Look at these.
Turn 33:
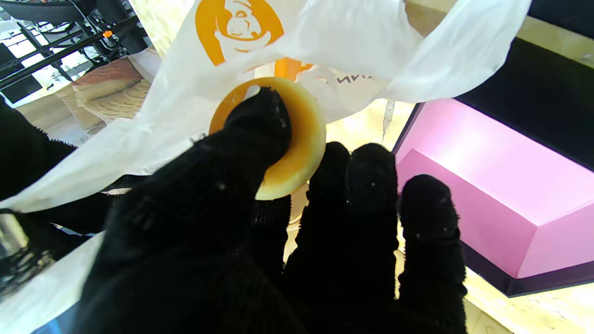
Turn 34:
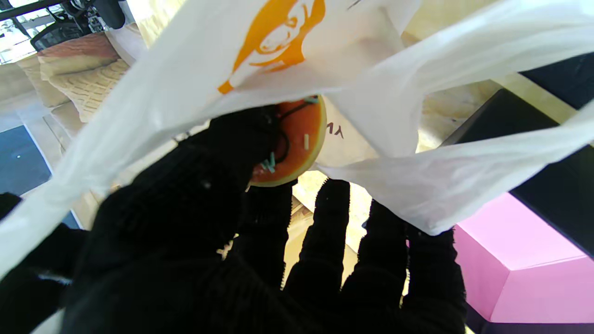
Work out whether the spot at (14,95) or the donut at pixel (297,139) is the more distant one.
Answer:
the spot at (14,95)
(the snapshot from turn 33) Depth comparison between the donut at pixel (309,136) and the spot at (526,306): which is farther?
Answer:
the spot at (526,306)
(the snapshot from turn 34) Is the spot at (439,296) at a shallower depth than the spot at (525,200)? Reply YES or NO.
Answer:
YES
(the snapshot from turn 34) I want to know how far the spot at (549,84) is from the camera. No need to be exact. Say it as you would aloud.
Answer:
thirteen centimetres
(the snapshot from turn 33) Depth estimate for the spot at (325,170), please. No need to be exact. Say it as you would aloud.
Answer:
twelve centimetres
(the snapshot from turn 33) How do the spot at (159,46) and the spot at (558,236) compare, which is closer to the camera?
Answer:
the spot at (558,236)
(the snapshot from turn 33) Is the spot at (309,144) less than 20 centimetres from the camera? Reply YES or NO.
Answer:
YES
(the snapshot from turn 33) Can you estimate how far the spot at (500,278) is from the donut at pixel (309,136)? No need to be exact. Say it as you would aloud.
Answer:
twenty centimetres
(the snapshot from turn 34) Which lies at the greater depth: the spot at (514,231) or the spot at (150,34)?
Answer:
the spot at (150,34)
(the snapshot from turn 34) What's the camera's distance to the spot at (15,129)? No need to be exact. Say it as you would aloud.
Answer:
fifty-six centimetres
